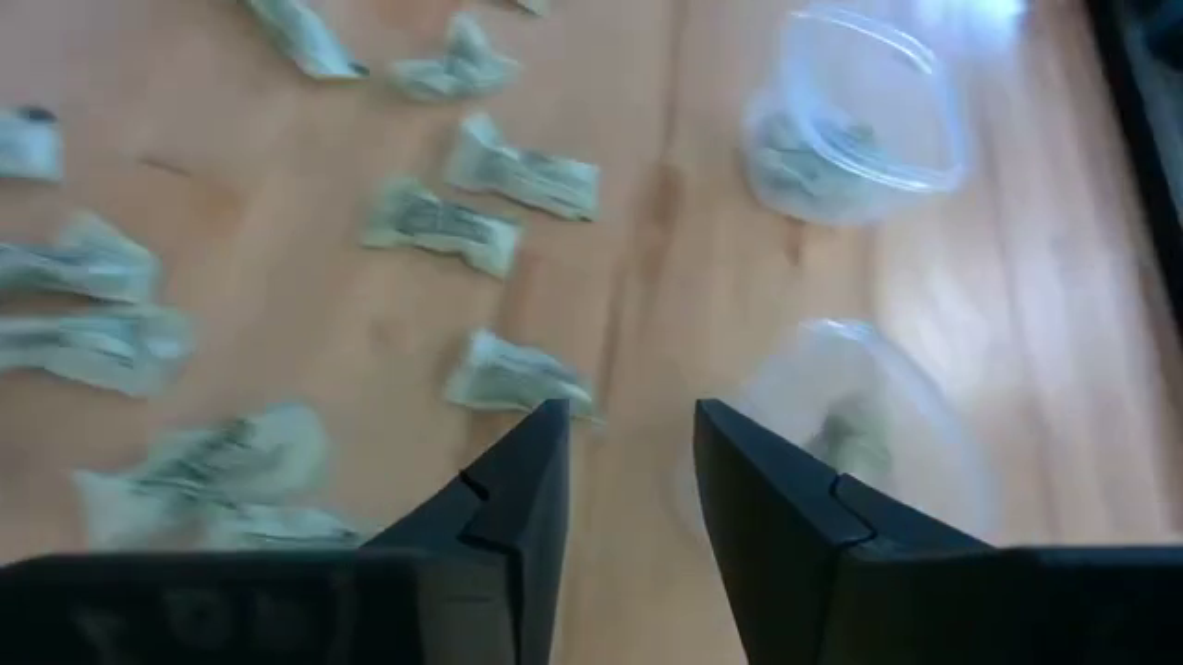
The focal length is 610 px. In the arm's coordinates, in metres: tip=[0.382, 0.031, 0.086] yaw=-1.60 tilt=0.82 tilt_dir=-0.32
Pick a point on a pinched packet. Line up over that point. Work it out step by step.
Pinched packet: at (416, 220)
Going straight down, the gripper lands at: (531, 501)
Offset right in the image ≈ -0.047 m
Offset up in the image ≈ 0.090 m
Image right, in the arm's axes = (cos(yaw), sin(yaw)) = (cos(-1.60), sin(-1.60)) = (-0.029, -1.000)
Image up, in the arm's axes = (-sin(yaw), cos(yaw)) = (1.000, -0.029)
Move = offset right · image right + offset up · image up = -0.047 · (-0.029, -1.000) + 0.090 · (1.000, -0.029) = (0.091, 0.044) m
Target = tip + move = (0.382, 0.031) + (0.091, 0.044) = (0.473, 0.075) m
Distance to move = √(0.091² + 0.044²) = 0.101 m
Lined up before the move (within 0.02 m)? 0.101 ≥ 0.02, so no
